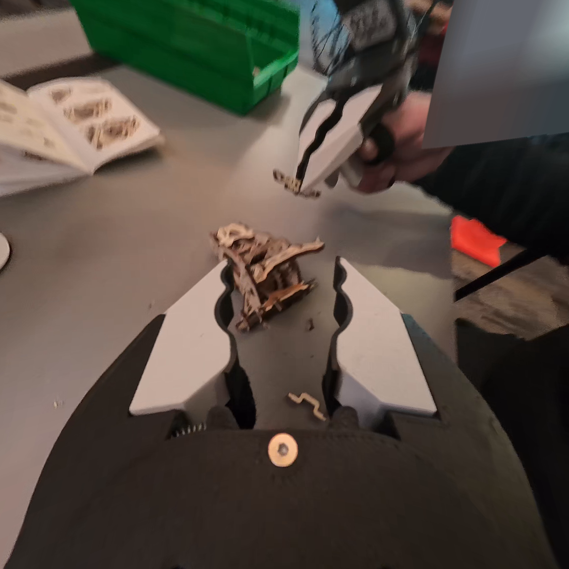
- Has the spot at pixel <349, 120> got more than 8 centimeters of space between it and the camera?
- yes
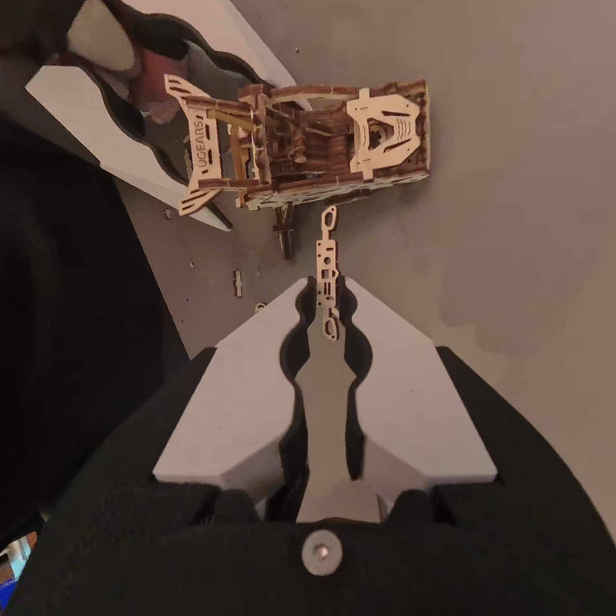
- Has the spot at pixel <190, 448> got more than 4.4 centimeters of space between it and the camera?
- yes
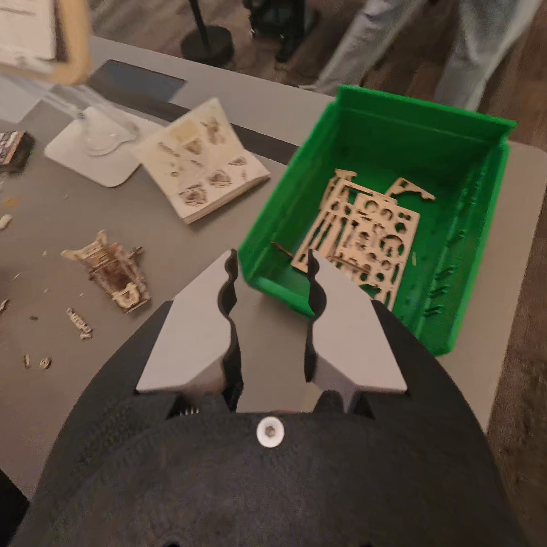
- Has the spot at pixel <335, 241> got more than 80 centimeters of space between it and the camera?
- no
